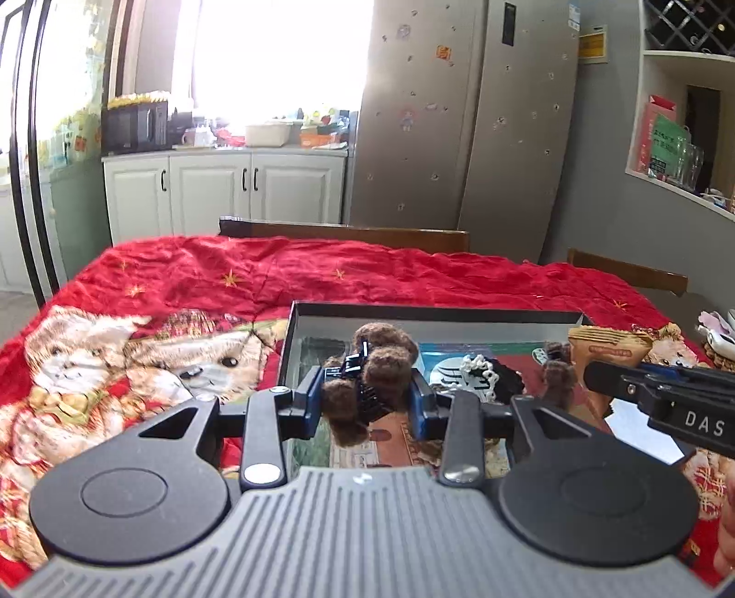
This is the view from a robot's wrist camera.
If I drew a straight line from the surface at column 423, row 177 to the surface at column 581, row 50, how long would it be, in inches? 41.4 in.
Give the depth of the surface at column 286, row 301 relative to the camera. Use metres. 0.370 m.
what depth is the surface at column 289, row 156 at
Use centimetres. 150.2 cm.
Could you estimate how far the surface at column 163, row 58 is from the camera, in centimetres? 143.4 cm.
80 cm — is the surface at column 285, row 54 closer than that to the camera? No.
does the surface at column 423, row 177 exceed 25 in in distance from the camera Yes.
